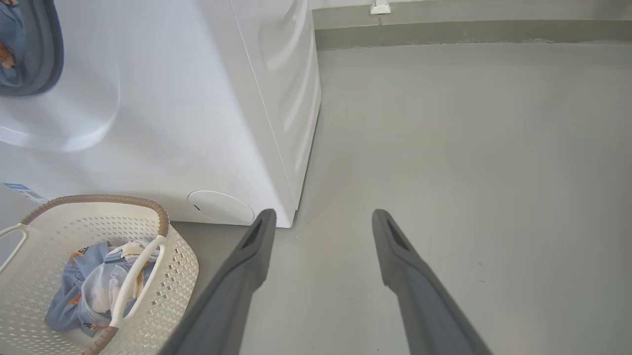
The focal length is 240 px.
Does point column 547, row 167 appear closer to the camera than point column 93, row 92 in this picture? Yes or no?
No
Are the camera and point column 312, row 200 separated by more than 60 cm? Yes or no?
No
How far off is point column 301, row 114 from whoever took this picture?
45.5 cm
